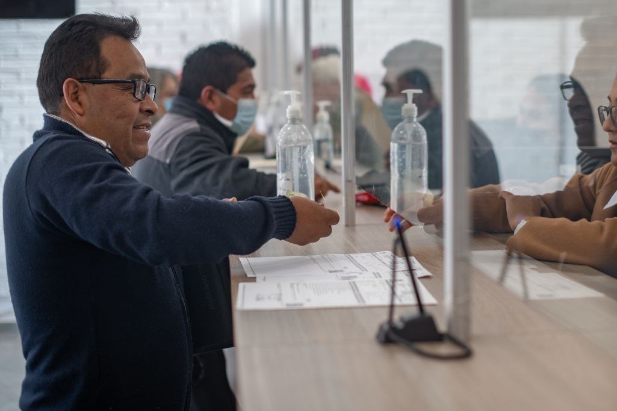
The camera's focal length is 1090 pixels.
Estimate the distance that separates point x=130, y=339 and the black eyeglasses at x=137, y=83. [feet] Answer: 1.4
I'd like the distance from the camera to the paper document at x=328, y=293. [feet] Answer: 5.1
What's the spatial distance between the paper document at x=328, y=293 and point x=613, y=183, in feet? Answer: 1.6
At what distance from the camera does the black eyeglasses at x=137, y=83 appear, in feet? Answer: 5.9
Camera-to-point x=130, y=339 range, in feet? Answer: 5.4
